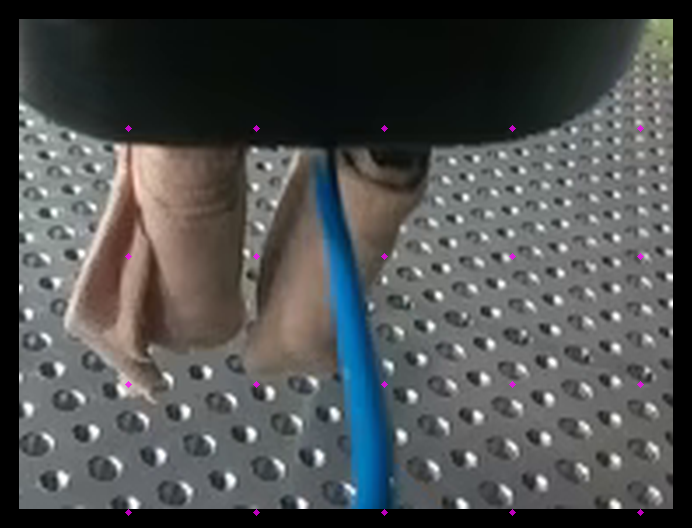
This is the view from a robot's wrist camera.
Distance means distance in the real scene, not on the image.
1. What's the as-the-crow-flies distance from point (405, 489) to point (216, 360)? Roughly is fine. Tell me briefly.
Roughly 7 centimeters in a straight line.
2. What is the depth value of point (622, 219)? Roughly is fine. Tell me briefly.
I'd estimate 46 centimeters.
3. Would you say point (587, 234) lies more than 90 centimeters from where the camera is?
Nope.
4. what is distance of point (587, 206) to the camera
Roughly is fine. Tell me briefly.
Approximately 46 centimeters.
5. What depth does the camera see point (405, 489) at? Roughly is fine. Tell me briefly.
The camera is 29 centimeters from point (405, 489).
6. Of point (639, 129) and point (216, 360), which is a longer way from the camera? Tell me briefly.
Point (639, 129).
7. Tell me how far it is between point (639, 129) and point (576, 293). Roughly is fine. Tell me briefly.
That's roughly 17 centimeters.
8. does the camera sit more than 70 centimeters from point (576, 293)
Nope.
